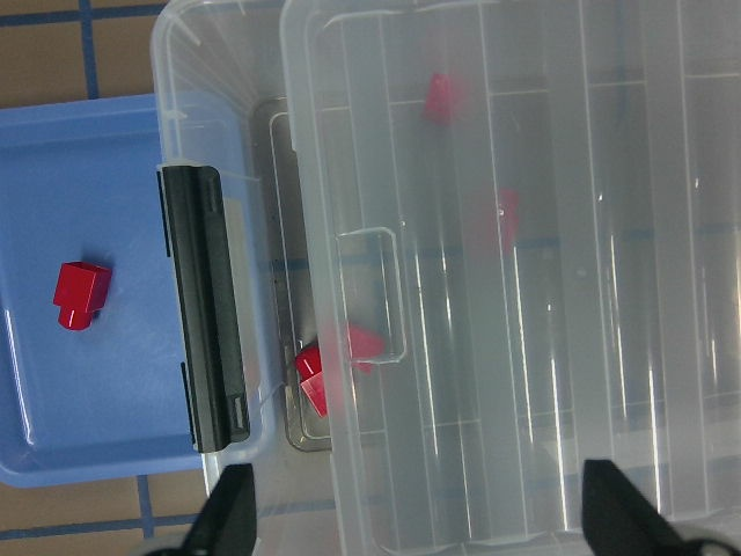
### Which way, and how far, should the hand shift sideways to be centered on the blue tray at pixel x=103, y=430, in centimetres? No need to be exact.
26 to the left

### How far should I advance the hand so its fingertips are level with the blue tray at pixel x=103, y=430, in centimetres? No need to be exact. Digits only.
32

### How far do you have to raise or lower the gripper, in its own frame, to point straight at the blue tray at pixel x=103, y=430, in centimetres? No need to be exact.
12 down

